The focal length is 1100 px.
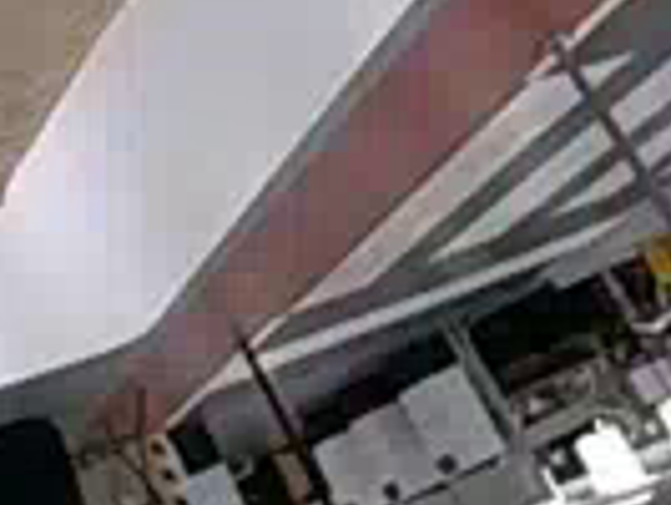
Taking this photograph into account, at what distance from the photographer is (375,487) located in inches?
388.18

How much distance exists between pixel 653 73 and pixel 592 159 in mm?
1065

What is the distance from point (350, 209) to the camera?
4.522m

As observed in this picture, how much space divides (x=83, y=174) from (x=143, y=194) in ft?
0.251

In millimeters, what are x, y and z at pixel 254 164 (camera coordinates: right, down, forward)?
(-55, -59, 727)

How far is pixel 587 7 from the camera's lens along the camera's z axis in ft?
11.826

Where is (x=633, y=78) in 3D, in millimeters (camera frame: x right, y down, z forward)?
(1204, -735, 4767)

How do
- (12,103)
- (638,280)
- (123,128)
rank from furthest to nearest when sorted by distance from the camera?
(638,280) → (123,128) → (12,103)

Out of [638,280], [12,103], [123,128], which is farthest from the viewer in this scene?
[638,280]

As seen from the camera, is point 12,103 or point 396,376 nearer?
point 12,103

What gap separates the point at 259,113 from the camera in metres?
0.650

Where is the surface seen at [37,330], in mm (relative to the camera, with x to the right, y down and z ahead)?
(-235, 63, 851)

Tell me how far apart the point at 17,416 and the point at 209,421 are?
2968 millimetres

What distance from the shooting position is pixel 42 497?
5092 mm

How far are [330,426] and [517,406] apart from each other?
1.672 meters

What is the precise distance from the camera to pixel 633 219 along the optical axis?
27.824ft

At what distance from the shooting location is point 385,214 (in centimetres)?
486.5

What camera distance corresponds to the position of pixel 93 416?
19.943ft

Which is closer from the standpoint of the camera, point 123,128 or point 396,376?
point 123,128

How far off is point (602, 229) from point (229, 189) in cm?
789.6

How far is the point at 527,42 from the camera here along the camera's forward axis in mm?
3630

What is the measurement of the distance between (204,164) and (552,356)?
9489 mm
